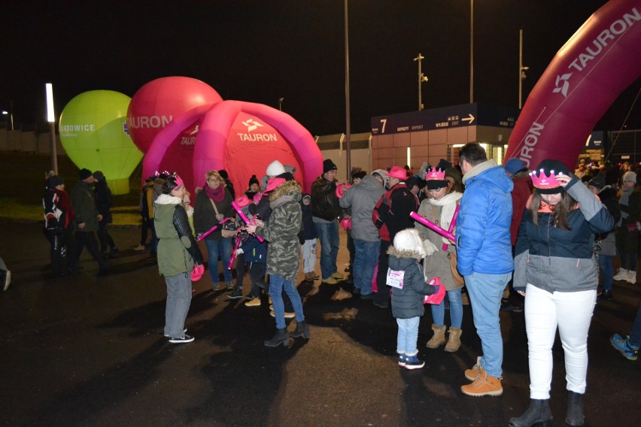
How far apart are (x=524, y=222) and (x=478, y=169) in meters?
0.54

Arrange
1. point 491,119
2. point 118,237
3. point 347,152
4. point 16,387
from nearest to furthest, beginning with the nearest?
point 16,387 → point 118,237 → point 347,152 → point 491,119

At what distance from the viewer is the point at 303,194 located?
802 cm

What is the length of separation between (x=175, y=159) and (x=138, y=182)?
21.5m

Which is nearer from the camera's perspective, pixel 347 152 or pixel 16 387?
pixel 16 387

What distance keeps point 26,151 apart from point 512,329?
7209cm

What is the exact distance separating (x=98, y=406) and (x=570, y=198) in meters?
3.92

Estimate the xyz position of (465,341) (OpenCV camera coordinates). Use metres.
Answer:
(1.53, 1.36, 5.37)

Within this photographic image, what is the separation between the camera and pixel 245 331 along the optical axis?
591cm

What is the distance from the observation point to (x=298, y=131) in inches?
594

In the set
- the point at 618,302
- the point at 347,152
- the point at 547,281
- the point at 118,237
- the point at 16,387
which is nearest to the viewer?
the point at 547,281

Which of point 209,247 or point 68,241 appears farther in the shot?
point 68,241

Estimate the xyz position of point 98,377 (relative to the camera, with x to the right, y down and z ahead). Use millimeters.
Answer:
(-2034, 1509, 4652)

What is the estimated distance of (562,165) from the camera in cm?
340

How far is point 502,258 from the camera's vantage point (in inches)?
158

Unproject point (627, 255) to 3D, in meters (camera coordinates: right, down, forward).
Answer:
(4.64, 0.64, 7.67)

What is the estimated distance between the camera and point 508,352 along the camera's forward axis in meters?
5.06

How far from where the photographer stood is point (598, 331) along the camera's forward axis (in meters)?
5.59

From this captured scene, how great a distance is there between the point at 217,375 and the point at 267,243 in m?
2.09

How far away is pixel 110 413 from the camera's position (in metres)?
3.98

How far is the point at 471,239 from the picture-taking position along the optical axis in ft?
12.7

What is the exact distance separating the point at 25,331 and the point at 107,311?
1009mm

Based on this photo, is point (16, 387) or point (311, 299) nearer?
point (16, 387)
